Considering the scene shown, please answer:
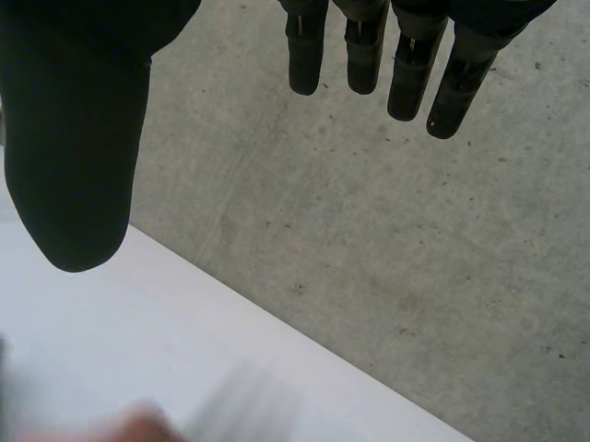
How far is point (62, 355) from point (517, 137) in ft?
2.30

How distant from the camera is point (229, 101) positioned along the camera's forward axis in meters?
0.70

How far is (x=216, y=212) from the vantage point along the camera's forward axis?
0.72m

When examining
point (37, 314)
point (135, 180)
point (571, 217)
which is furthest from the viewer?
point (135, 180)

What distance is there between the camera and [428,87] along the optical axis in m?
0.61

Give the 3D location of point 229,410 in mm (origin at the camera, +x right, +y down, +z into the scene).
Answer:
(-74, 227, 425)

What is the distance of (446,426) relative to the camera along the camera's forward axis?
2.098 feet

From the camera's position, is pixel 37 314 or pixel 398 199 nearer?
pixel 37 314

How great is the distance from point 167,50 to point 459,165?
59.5cm

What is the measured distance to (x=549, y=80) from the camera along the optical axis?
56.4 cm

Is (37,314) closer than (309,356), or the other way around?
(37,314)

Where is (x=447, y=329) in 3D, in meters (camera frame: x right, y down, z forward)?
(0.274, 0.196, 0.636)

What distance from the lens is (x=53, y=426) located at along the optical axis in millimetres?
320

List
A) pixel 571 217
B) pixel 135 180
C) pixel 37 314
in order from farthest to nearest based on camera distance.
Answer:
pixel 135 180 > pixel 571 217 > pixel 37 314

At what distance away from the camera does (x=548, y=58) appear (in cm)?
56.2

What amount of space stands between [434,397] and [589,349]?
26.0cm

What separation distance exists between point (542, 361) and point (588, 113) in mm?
407

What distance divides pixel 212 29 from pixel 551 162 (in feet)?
2.10

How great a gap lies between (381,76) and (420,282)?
0.36m

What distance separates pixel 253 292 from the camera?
2.357ft

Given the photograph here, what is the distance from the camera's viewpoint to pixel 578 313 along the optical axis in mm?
584

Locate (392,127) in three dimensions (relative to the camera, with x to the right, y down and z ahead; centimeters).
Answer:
(17.4, -15.7, 62.8)

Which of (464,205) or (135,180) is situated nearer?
(464,205)
